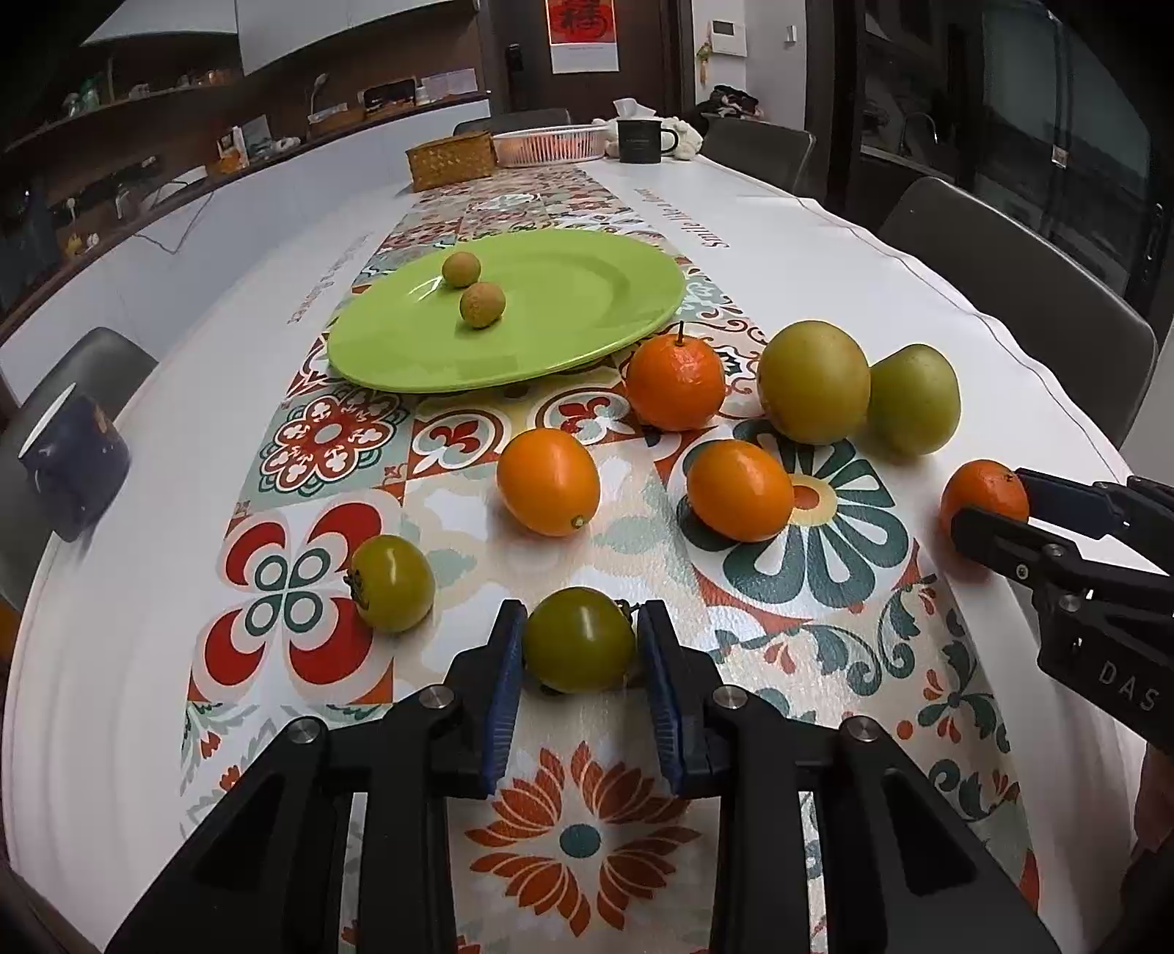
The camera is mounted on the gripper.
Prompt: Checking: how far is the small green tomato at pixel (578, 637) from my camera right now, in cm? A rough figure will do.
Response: 10 cm

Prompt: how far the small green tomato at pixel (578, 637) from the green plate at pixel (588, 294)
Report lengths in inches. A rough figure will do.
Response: 9 in

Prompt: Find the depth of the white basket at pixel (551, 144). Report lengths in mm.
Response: 685 mm

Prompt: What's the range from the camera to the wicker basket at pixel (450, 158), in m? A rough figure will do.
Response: 0.65 m

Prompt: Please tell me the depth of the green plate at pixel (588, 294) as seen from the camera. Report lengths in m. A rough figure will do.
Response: 0.26 m

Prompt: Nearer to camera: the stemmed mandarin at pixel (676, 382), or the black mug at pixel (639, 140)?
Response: the stemmed mandarin

